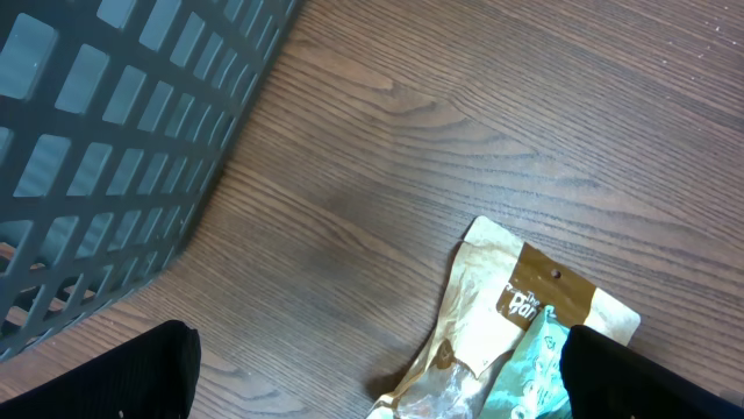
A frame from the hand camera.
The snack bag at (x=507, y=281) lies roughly 0.24m from the fingertips.
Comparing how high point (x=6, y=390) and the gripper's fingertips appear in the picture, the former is lower.
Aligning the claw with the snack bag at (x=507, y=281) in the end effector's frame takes 0.11m to the right and 0.12m down.
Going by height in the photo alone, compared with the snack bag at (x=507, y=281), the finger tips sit lower.
